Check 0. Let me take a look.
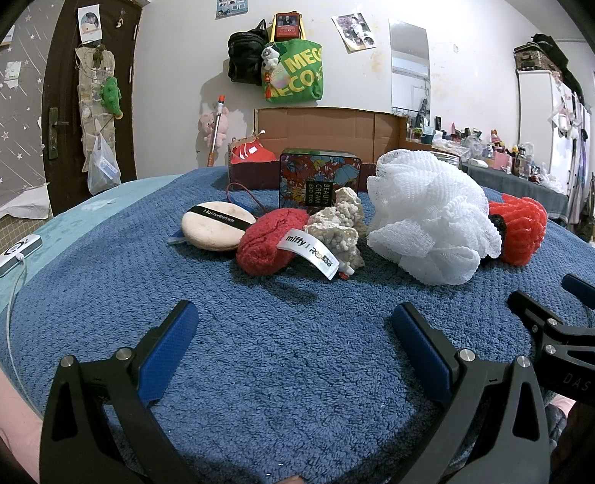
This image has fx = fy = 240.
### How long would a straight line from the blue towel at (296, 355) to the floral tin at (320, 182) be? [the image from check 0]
142 mm

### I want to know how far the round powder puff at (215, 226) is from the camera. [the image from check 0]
154 mm

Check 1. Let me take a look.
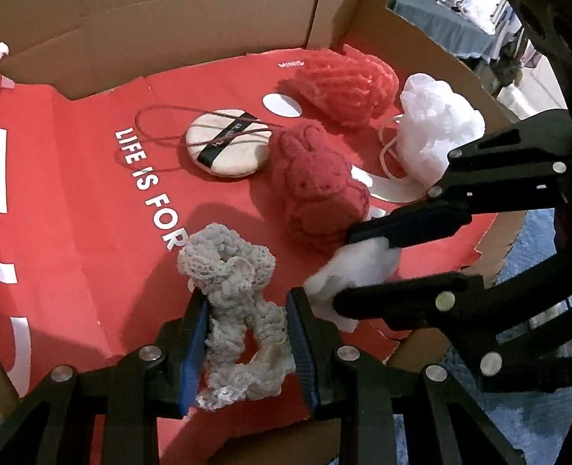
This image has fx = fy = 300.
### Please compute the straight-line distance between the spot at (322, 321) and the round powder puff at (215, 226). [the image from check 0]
95 mm

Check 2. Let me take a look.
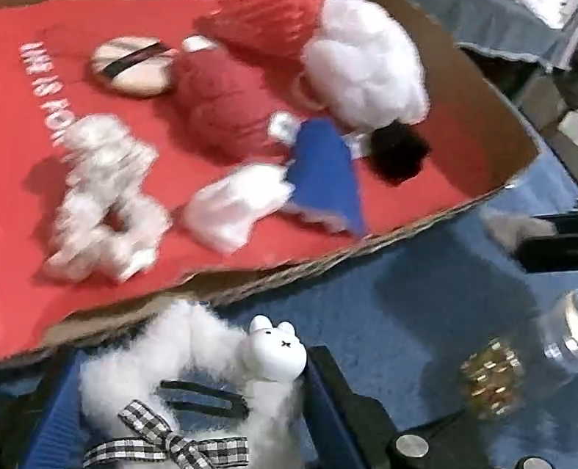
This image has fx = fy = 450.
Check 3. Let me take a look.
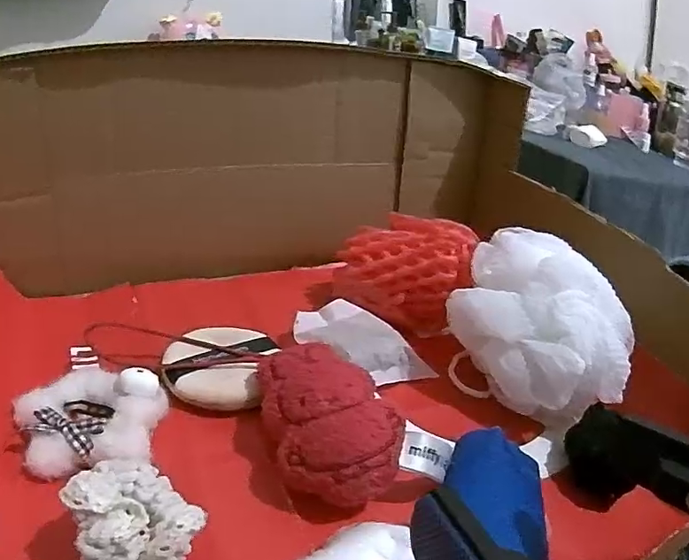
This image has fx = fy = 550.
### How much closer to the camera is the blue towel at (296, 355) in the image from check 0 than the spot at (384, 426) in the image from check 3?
86 mm

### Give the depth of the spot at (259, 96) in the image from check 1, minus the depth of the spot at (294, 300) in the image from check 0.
94 mm

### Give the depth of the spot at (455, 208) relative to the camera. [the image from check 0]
110 mm

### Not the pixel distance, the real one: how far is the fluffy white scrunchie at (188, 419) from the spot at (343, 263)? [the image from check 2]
144 mm

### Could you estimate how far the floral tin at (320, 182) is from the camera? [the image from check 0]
192 mm

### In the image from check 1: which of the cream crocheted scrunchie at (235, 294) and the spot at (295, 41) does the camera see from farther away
The spot at (295, 41)

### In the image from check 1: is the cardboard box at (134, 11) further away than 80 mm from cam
Yes

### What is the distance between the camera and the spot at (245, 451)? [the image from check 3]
195 mm

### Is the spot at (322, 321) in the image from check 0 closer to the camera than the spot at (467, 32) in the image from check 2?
Yes

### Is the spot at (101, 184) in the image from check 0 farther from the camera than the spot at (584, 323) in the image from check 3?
Yes

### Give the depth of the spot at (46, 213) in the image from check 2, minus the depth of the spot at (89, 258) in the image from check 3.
-103 mm

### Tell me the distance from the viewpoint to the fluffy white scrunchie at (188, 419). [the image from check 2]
105 mm

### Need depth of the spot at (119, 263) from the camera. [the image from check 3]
286 mm

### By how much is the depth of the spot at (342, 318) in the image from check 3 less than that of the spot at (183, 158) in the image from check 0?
1078 mm

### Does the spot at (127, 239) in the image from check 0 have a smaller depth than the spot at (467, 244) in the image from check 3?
Yes

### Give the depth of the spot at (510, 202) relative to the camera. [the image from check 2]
367 mm

